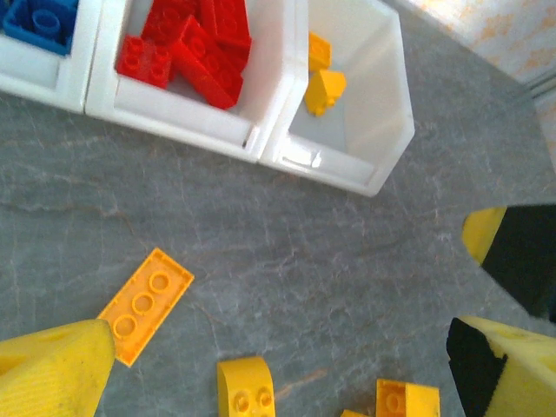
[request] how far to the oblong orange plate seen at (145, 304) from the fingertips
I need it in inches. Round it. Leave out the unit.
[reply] 6
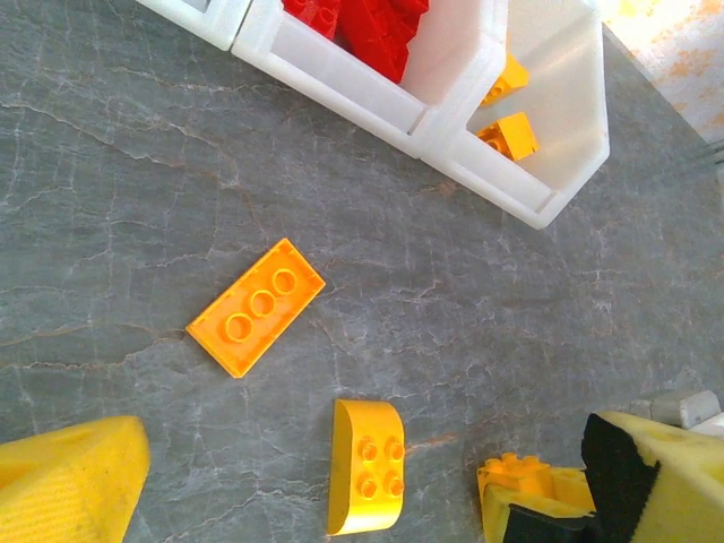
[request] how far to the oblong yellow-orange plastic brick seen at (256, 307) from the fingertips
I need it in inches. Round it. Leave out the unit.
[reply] 5
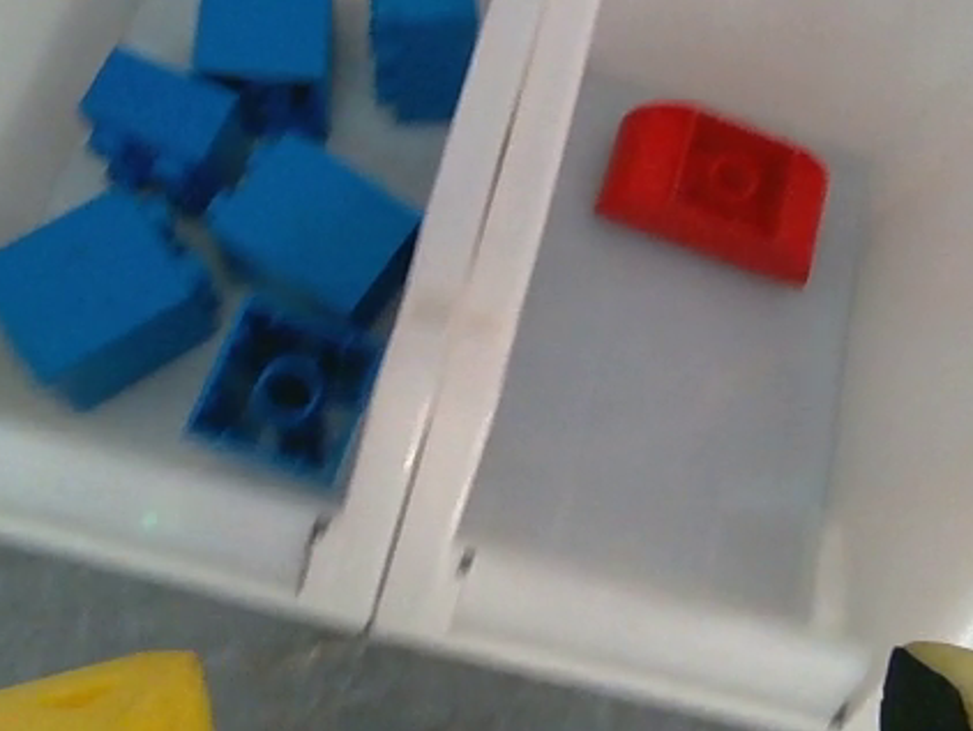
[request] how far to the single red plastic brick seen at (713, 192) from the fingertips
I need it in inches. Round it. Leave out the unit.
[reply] 7
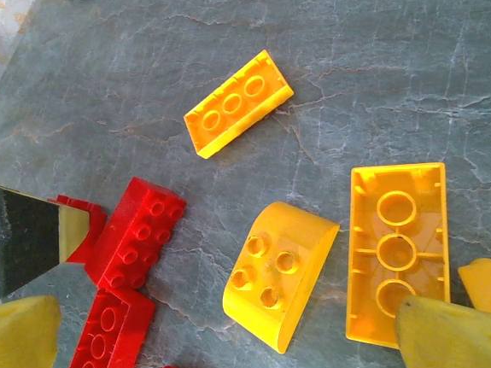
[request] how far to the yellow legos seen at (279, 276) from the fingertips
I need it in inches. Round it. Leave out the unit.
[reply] 2
